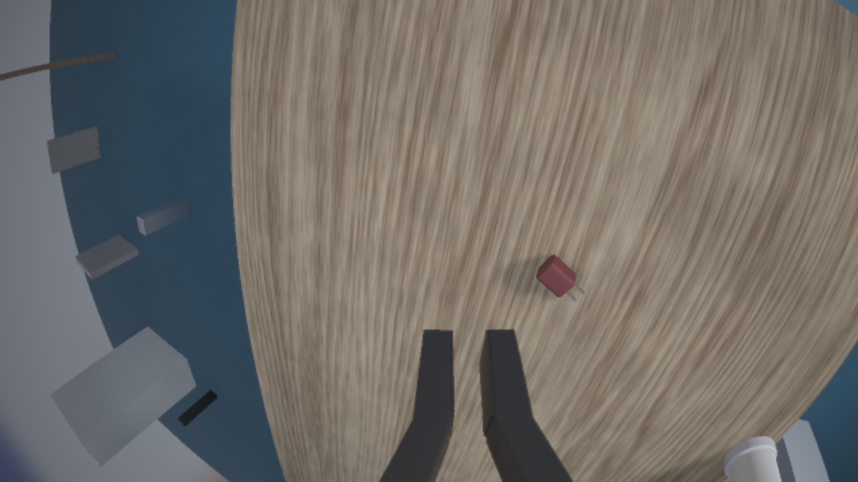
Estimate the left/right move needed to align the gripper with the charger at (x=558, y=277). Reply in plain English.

4.6 inches right.

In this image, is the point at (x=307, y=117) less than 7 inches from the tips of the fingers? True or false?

False

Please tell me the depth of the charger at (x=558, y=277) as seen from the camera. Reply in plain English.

The camera is 14.7 inches from the charger at (x=558, y=277).

